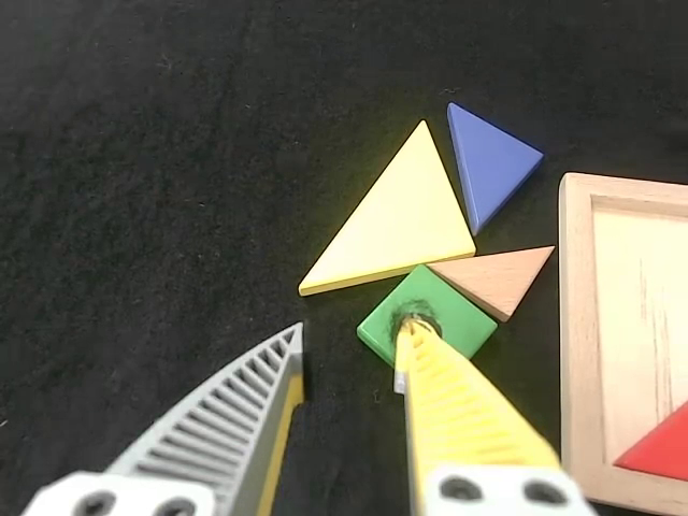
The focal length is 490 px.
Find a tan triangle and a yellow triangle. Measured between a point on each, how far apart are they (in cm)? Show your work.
Tan triangle: pixel (497, 280), depth ~ 17.7 cm
Yellow triangle: pixel (397, 220), depth ~ 18.9 cm
Gap in the image plane ~ 4.1 cm
Depth gap = 18.9 - 17.7 = 1.2 cm
Total distance = sqrt(gap in the image plane**2 + depth gap**2) = sqrt(4.1**2 + 1.2**2) = 4.3 cm
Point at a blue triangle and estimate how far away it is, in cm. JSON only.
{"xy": [489, 161], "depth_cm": 20.0}
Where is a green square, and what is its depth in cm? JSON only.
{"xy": [446, 306], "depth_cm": 17.0}
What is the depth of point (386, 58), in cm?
24.2
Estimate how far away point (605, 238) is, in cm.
18.7
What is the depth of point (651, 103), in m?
0.218
